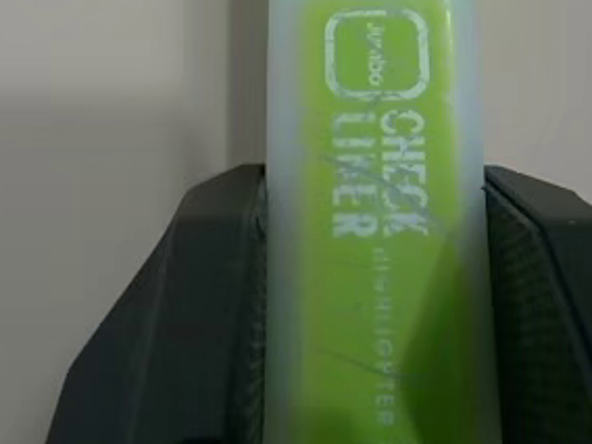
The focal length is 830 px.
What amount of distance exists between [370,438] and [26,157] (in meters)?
0.059

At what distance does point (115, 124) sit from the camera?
4.27 inches

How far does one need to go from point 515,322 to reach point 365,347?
0.015m

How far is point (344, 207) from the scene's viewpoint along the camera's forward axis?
0.281 feet

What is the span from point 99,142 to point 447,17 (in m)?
0.048

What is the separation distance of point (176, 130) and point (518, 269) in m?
0.050

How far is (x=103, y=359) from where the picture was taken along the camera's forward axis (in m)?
0.067

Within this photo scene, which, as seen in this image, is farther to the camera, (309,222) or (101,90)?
(101,90)

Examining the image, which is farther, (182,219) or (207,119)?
(207,119)

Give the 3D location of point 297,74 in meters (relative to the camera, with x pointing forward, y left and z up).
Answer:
(0.090, 0.000, 0.016)

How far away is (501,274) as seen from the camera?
8.1 centimetres

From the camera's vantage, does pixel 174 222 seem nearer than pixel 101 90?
Yes

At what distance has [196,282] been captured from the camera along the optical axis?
0.230ft

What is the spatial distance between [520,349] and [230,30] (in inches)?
2.28

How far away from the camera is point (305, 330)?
8.4 centimetres

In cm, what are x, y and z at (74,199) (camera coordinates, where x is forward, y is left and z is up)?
(10.7, 2.8, 0.3)

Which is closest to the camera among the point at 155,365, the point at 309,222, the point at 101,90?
the point at 155,365

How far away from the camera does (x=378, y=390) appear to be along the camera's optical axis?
0.081 m

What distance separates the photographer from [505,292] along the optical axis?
8.0 cm

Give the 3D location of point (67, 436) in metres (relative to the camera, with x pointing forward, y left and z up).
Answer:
(0.063, 0.017, -0.016)

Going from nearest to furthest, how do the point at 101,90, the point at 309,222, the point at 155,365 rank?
1. the point at 155,365
2. the point at 309,222
3. the point at 101,90

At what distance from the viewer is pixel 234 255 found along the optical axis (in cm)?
7.3
